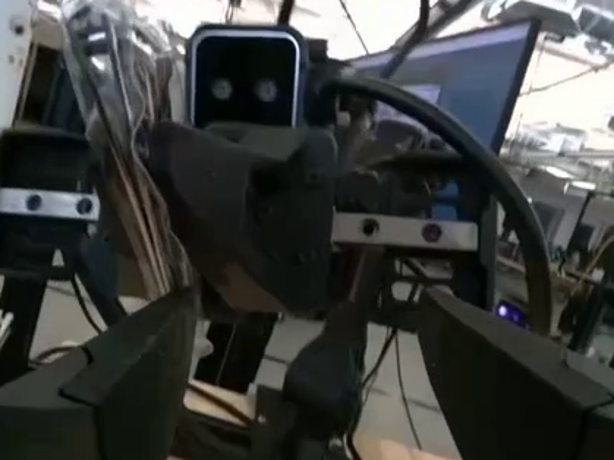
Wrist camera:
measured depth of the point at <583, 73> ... 461.2 centimeters
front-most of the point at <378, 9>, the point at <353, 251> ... the point at <353, 251>
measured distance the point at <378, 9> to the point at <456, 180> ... 436.6 centimeters
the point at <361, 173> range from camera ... 17.5 centimeters
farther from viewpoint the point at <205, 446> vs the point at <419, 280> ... the point at <205, 446>
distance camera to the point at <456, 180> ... 17.6 centimeters
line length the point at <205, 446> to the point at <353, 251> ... 46.4 centimeters
